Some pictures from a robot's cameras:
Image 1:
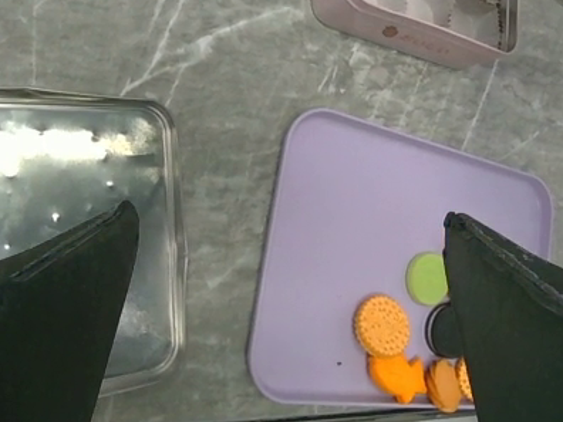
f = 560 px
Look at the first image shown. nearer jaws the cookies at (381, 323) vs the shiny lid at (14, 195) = shiny lid
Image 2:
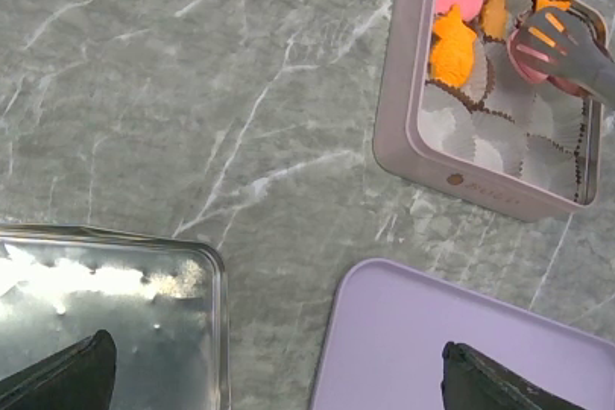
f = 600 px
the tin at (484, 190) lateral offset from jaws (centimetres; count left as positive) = -14.9
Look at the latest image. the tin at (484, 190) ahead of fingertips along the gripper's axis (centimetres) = 27.6
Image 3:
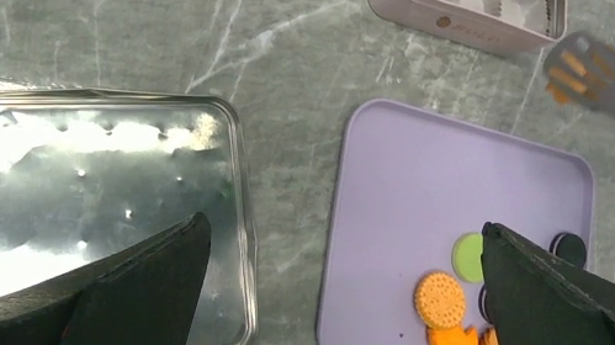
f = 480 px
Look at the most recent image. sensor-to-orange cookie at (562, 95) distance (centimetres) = 36.9
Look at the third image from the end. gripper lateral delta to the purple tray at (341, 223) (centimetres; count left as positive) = -2.8
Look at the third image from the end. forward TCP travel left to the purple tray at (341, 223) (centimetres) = 16.0
